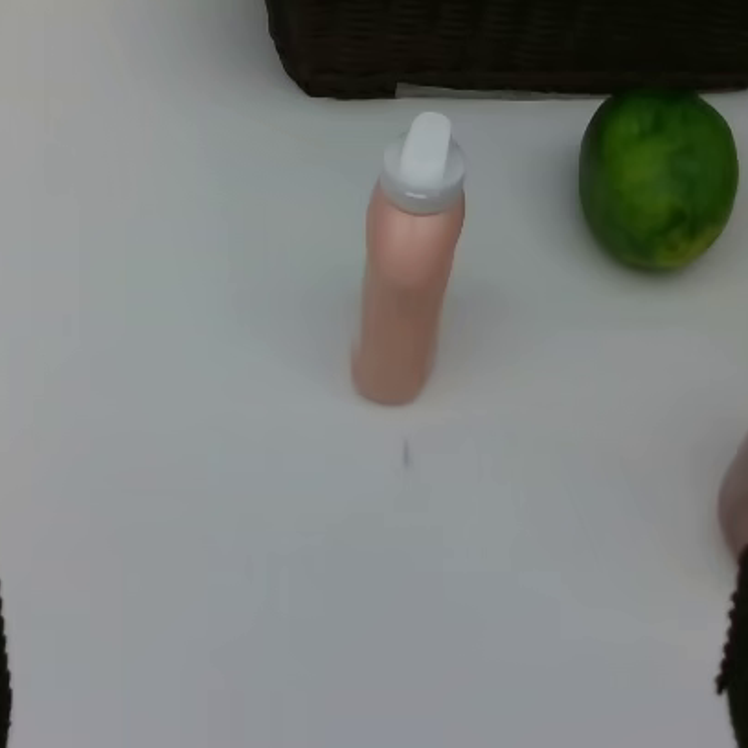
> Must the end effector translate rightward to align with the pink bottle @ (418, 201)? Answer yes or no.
yes
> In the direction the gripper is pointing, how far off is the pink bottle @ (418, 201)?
0.23 metres ahead.
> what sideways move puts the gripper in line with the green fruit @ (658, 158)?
Probably 0.13 metres right.
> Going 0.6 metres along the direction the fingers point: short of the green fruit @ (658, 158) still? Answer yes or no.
no
